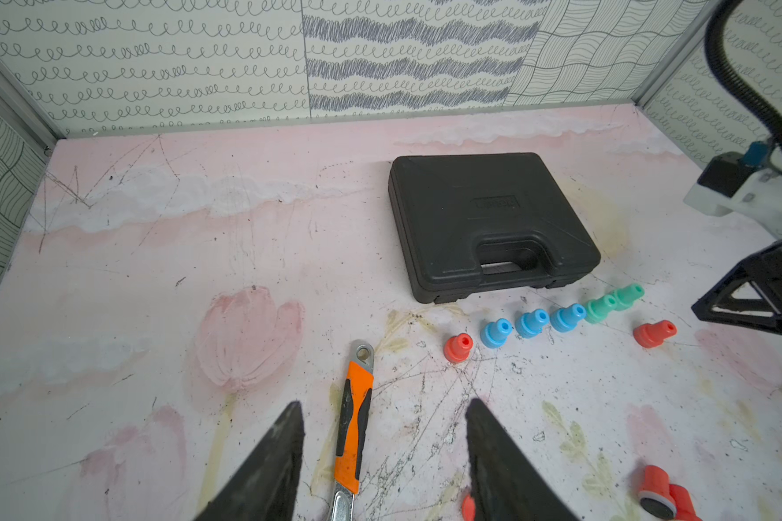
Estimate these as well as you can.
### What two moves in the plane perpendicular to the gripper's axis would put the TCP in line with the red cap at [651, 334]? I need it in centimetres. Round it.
right 33 centimetres and down 16 centimetres

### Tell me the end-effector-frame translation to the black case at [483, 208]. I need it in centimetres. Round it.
right 12 centimetres, down 4 centimetres and forward 29 centimetres

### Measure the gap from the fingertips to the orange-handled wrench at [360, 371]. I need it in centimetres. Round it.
about 22 centimetres

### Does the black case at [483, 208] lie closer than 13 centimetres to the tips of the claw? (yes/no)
no

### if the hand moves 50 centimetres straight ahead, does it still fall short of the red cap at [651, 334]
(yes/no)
no

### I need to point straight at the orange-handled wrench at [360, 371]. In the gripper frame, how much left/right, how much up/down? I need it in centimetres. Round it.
left 3 centimetres and down 15 centimetres

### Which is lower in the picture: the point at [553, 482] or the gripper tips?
the point at [553, 482]

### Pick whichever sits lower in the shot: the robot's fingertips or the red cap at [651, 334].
the robot's fingertips

